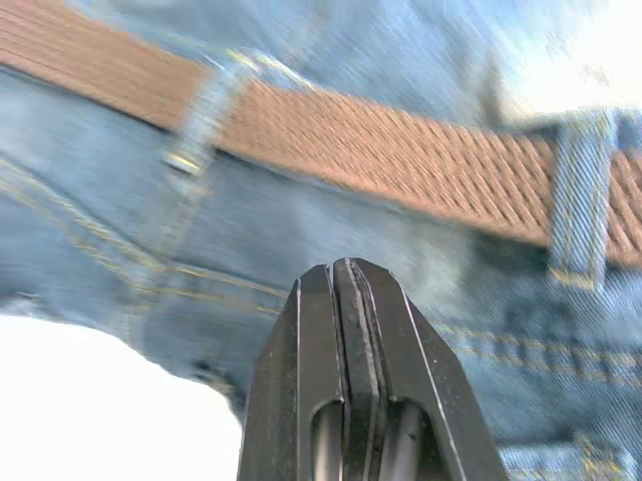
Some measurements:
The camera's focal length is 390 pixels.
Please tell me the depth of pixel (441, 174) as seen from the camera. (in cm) approx. 9.7 centimeters
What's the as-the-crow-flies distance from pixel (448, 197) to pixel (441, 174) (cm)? approx. 0.6 centimeters
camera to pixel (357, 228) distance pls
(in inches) approx. 4.3 inches
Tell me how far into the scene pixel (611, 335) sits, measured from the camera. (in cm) approx. 8.5 centimeters
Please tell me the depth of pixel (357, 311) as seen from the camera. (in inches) approx. 2.7 inches
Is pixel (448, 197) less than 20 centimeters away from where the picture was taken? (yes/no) yes
